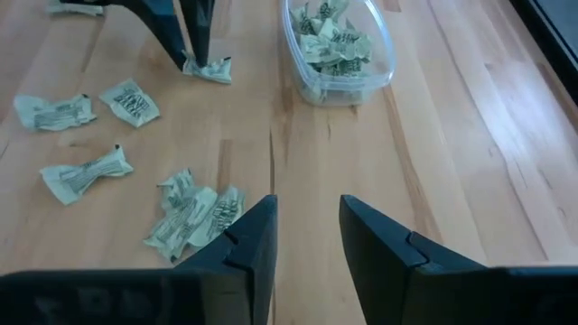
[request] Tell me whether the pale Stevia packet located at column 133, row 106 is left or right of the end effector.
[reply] Pretty sure it's left.
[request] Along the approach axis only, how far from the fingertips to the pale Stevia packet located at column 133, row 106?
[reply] Approximately 0.160 meters.
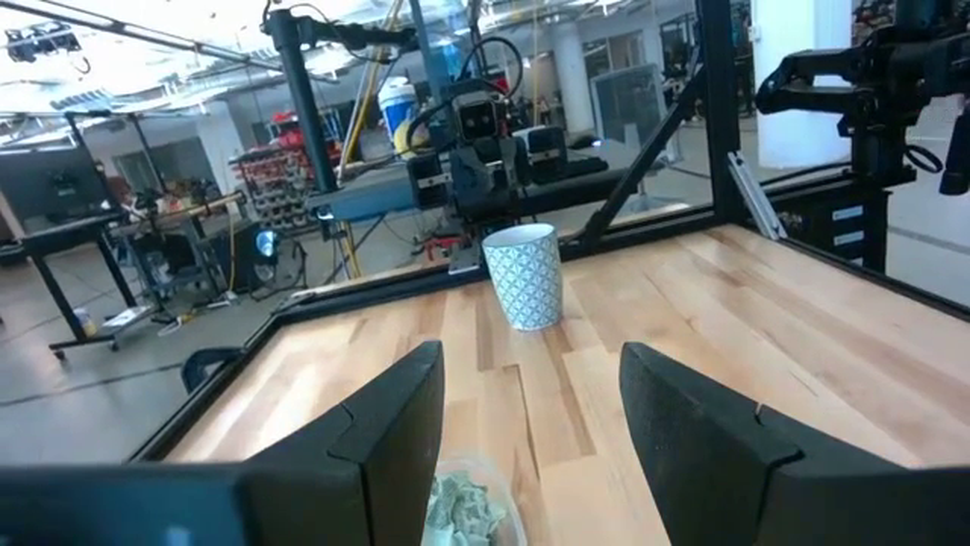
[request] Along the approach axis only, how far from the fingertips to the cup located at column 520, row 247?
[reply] Approximately 0.379 meters.
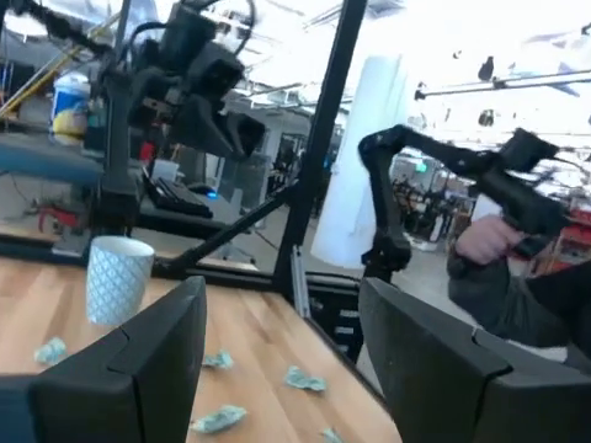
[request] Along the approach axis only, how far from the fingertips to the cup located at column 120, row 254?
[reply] Approximately 0.349 meters.
